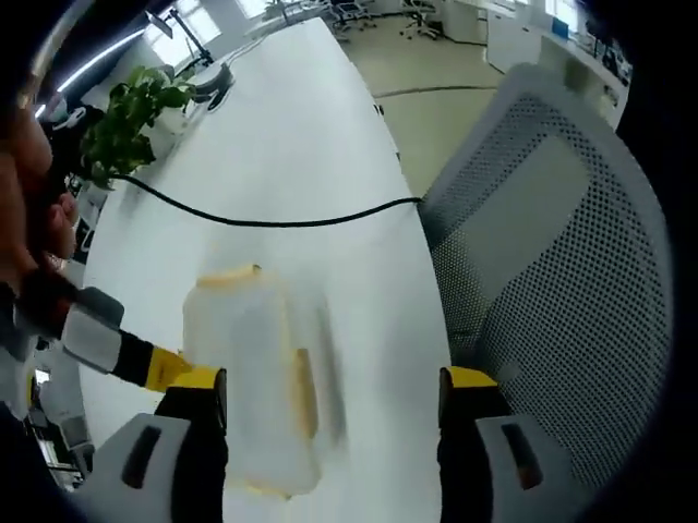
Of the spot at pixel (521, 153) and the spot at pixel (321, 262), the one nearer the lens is the spot at pixel (521, 153).
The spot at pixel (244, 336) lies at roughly 225 mm from the camera.
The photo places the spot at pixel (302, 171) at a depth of 280 mm.
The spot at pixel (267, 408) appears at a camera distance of 193 mm.
